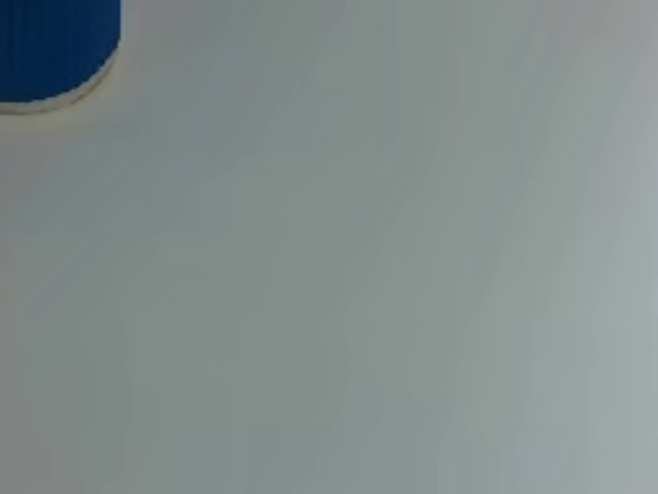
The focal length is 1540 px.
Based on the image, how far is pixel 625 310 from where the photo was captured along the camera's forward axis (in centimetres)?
43.7

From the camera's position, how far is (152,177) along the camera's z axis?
45.8 cm

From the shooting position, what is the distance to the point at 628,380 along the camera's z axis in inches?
16.65

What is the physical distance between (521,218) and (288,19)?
105mm

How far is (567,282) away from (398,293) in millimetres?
49

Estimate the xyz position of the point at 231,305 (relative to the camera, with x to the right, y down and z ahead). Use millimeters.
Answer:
(-27, 17, 432)

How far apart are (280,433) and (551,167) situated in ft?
0.409

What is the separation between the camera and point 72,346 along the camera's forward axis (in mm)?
421

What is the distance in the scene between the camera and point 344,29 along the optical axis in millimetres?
499

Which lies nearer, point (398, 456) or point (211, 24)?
point (398, 456)

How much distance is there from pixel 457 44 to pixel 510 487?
160mm

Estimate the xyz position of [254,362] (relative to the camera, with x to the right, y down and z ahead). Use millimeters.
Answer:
(-20, 32, 421)

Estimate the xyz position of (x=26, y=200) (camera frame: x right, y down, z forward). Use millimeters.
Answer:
(-88, -13, 451)

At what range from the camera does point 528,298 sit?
0.438 metres

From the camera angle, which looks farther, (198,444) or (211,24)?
(211,24)

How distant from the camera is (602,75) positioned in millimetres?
492

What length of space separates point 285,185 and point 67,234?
0.215 ft

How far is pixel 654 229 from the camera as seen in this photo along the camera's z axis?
456 millimetres

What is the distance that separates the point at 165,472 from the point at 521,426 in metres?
0.096

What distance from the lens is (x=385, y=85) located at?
485 mm
